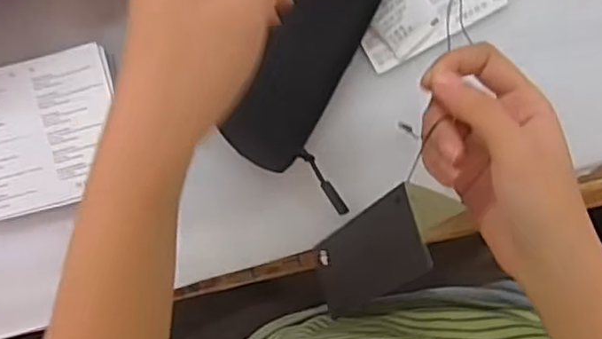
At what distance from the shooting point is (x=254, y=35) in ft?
0.93

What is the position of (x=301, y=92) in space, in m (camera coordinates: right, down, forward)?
(0.002, -0.045, 0.415)

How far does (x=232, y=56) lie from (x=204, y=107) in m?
0.02

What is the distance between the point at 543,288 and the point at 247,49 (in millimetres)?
191

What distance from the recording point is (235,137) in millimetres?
419

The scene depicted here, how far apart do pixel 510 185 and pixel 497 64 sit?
0.215 feet

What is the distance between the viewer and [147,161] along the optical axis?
0.28 meters

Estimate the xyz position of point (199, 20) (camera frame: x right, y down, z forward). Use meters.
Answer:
(-0.037, -0.056, 0.274)

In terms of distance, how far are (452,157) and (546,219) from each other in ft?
0.18

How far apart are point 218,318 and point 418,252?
238 millimetres

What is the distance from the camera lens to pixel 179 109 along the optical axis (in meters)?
0.28

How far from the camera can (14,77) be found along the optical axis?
445 mm

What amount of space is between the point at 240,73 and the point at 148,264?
95 millimetres

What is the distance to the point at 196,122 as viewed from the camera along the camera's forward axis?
0.29 m

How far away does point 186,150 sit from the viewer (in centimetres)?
29.0

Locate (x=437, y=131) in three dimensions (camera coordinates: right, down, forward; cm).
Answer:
(7.0, -1.8, 33.3)

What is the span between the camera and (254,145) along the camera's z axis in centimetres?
41.9

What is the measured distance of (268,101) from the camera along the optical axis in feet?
1.35
